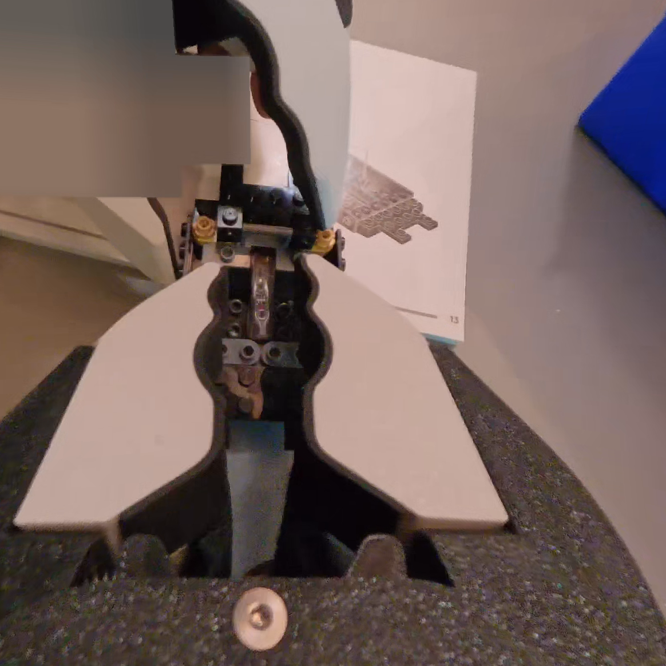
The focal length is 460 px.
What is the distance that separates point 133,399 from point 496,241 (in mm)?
157

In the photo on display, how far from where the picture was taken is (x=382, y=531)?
0.225 feet

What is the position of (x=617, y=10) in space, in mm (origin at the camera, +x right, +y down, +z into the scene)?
(146, -170, 253)

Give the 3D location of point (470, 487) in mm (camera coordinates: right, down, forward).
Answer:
(19, 22, 72)

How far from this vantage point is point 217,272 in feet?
0.375

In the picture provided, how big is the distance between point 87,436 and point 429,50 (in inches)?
8.70

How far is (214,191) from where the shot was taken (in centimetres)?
16.1

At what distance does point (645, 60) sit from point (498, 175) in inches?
2.43

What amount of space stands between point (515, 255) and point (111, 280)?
15.2 cm

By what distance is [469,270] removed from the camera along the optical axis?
7.23 inches

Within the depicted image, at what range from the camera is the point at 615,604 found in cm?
6.2

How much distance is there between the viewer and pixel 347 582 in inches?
2.19

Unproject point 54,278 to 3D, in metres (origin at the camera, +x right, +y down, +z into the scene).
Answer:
(-0.093, -0.018, 0.140)

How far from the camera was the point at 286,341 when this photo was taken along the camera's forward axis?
0.146 metres

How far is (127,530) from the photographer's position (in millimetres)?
62

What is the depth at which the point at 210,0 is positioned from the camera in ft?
0.374

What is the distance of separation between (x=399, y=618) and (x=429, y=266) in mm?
140

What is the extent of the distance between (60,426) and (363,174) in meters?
0.147
